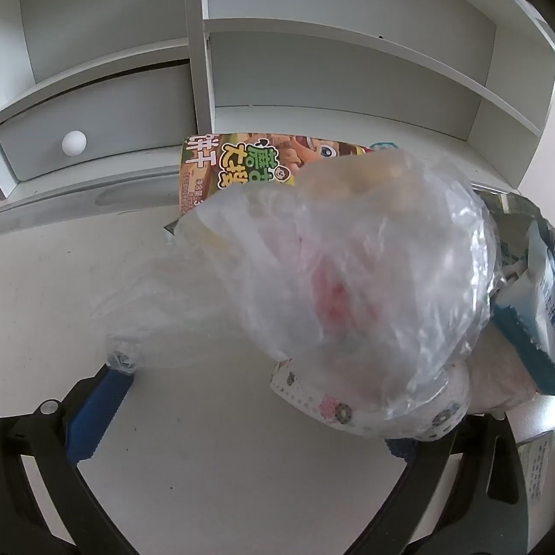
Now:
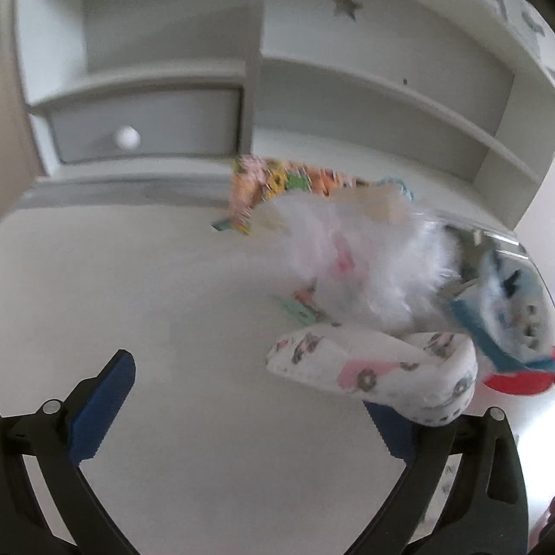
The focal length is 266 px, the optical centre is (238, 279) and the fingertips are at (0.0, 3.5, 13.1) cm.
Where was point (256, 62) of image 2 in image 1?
[200, 30]
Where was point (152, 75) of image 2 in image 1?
[91, 70]
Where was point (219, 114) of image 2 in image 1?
[170, 97]
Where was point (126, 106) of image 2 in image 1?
[70, 109]
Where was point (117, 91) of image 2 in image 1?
[58, 95]
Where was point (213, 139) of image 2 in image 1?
[167, 126]
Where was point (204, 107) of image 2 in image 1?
[152, 92]
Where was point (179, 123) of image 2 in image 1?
[128, 115]
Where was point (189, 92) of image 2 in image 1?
[134, 79]
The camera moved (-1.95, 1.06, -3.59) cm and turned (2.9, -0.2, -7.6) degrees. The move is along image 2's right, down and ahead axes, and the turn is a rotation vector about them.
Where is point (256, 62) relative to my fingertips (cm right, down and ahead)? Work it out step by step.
Same point in image 1: (200, 30)
Lens distortion: too large to triangulate
Depth by eye: about 17.5 cm
Right of the camera: about 1.6 cm
Down from the camera: about -19.1 cm
Offset = (right, down, depth) - fingertips = (1.6, -19.1, 17.5) - (0.0, 3.5, 13.1) = (1.6, -22.6, 4.4) cm
Between the fingers? no
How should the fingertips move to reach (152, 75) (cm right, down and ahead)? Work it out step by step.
Same point in image 1: (91, 70)
Lens distortion: too large to triangulate
Depth by eye: about 18.9 cm
Right of the camera: about -8.3 cm
Down from the camera: about -19.6 cm
Offset = (right, down, depth) - fingertips = (-8.3, -19.6, 18.9) - (0.0, 3.5, 13.1) = (-8.3, -23.1, 5.8) cm
Between the fingers? no
